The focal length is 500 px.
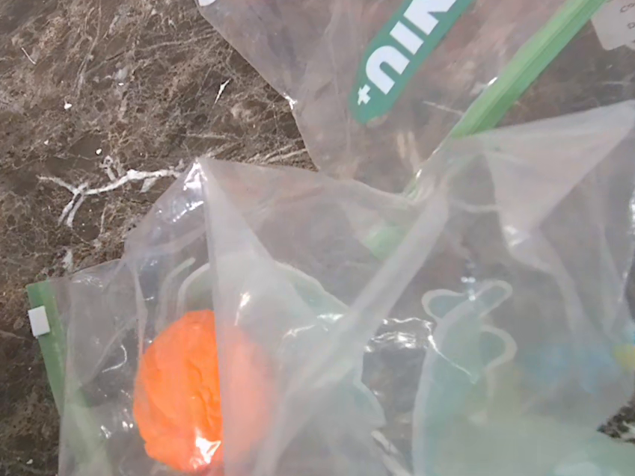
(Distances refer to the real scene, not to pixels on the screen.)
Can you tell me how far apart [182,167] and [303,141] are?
84 mm

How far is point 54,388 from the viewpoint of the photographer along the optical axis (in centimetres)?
30.2

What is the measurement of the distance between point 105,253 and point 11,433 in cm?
12.1

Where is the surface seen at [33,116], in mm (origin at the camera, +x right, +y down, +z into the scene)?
(-228, -91, 382)

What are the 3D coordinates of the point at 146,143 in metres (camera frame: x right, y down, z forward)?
(-0.120, -0.061, 0.339)

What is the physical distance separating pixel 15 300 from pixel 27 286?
0.013 meters

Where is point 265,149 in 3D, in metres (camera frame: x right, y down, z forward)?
(-0.034, -0.052, 0.311)

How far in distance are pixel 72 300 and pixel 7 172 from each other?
0.133 meters

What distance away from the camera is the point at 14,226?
0.354m

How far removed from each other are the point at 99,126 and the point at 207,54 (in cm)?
9.5

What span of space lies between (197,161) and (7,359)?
0.181 meters

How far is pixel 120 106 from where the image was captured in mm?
357

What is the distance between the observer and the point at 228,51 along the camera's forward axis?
1.119 feet

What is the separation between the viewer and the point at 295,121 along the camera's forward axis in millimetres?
303

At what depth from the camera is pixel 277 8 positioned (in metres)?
0.294

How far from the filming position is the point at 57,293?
0.324m

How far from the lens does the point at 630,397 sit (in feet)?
0.728

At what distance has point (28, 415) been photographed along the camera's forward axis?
0.996ft
